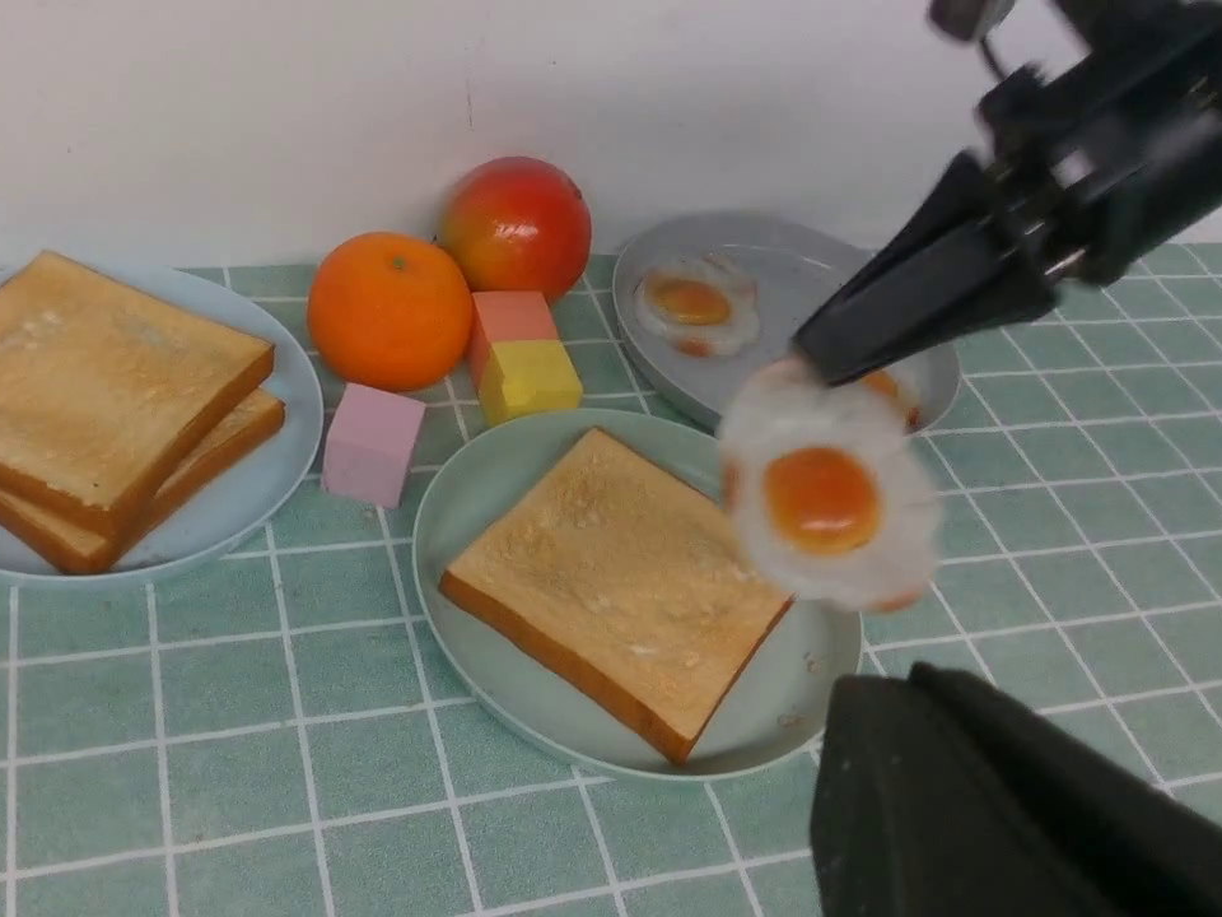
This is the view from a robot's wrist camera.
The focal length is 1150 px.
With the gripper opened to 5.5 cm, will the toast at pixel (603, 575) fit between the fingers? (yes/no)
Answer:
no
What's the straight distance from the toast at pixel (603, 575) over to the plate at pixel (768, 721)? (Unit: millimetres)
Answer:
Straight line: 91 mm.
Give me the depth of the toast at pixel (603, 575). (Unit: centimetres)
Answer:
Depth: 45.6 cm.
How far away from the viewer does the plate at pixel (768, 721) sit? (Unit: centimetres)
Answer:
46.6 cm or so.
